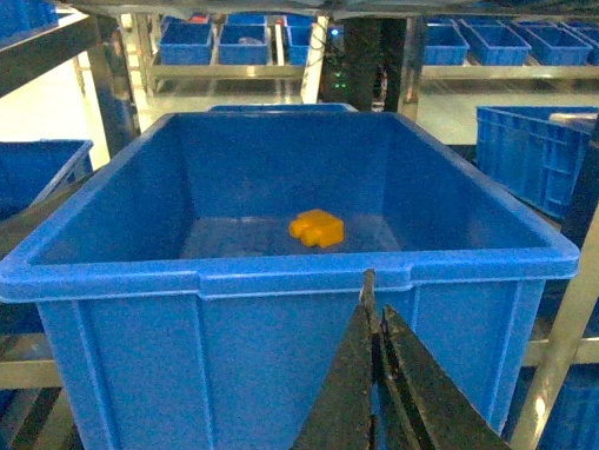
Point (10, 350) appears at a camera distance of 0.474 metres.
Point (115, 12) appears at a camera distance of 0.902 metres.
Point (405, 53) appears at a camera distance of 1.037 metres.
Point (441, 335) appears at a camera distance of 0.305 metres.
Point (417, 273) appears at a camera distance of 0.275 metres.
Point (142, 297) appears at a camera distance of 0.273 metres.
